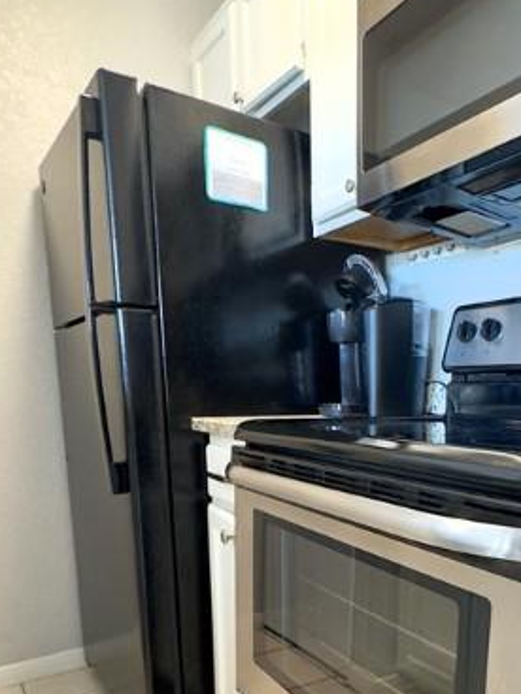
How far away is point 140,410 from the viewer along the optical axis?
5.03ft

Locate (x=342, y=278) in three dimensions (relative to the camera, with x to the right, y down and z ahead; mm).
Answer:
(257, -181, 1787)

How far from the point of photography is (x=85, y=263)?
65.2 inches

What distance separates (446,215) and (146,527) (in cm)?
106

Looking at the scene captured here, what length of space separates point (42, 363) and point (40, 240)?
1.38 feet

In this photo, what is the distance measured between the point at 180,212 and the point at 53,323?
87 centimetres

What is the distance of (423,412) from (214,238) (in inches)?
28.5

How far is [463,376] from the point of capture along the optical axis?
137 centimetres

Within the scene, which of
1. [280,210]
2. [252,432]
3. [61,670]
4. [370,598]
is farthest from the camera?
[61,670]

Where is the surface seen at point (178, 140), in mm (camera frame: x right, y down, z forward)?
(-176, -471, 1654)

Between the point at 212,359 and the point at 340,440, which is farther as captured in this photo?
the point at 212,359

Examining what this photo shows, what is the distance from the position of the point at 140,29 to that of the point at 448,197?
171cm

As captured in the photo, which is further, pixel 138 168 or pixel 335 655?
pixel 138 168

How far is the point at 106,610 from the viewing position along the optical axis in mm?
1805

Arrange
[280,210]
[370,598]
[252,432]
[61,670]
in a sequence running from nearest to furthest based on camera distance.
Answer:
[370,598], [252,432], [280,210], [61,670]

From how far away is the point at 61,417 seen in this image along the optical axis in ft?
7.48

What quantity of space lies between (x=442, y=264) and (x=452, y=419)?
54 cm

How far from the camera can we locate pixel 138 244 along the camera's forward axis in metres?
1.59

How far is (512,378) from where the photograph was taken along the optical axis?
1.24 metres

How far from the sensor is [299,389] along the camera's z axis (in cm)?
173

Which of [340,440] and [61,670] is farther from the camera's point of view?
[61,670]

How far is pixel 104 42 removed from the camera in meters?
2.47

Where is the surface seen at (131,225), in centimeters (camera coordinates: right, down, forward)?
(-29, -26, 159)
